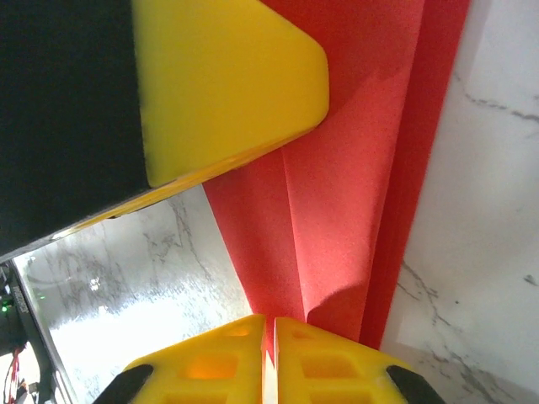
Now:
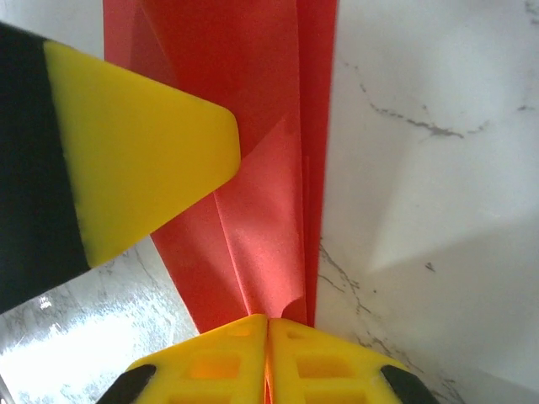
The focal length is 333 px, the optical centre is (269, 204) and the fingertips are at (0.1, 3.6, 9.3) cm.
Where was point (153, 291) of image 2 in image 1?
[206, 283]
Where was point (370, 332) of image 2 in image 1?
[448, 346]
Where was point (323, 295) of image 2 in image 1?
[394, 302]
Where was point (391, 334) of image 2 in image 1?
[473, 351]
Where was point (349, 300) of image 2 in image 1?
[424, 309]
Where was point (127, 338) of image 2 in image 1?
[176, 327]
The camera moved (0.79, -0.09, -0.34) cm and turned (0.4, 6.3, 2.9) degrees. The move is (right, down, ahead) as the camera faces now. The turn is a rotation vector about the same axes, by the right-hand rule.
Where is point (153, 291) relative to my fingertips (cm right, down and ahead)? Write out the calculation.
Match in image 1: (206, 283)
Lens distortion: small
With the camera's turn undone = (206, 283) rotated by (-0.4, -6.3, -2.9) degrees = (171, 292)
Disparity in x = 171 - 153 = 18 px
Pixels from centre = 171 - 269 = -98 px
Depth = (focal length * move right - pixels from centre * move ahead) / disparity = (333 * 0.79 - (-98) * (-0.34)) / 18 = (263.07 - 33.32) / 18 = 229.75 / 18 = 12.8 cm
Right of the camera = (x - centre x) * depth / focal length = (153 - 269) * 12.8 / 333 = -4.5 cm
Down from the camera = (y - centre y) * depth / focal length = (291 - 204) * 12.8 / 333 = 3.3 cm
Offset = (right, down, depth) - fingertips = (-4.5, 3.3, 12.8) - (0.1, 3.6, 9.3) = (-4.6, -0.3, 3.5) cm
Would closing now pinch that exact spot? no
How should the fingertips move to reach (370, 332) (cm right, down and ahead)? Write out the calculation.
Match in image 1: (448, 346)
Lens distortion: small
With the camera's turn undone = (448, 346) rotated by (-0.4, -6.3, -2.9) degrees = (410, 333)
Disparity in x = 410 - 370 = 40 px
Pixels from centre = 410 - 269 = 141 px
Depth = (focal length * move right - pixels from centre * move ahead) / disparity = (333 * 0.79 - 141 * (-0.34)) / 40 = (263.07 - (-47.94)) / 40 = 311.01 / 40 = 7.8 cm
Right of the camera = (x - centre x) * depth / focal length = (370 - 269) * 7.8 / 333 = 2.4 cm
Down from the camera = (y - centre y) * depth / focal length = (332 - 204) * 7.8 / 333 = 3.0 cm
Offset = (right, down, depth) - fingertips = (2.4, 3.0, 7.8) - (0.1, 3.6, 9.3) = (2.3, -0.6, -1.5) cm
Would closing now pinch that exact spot? maybe
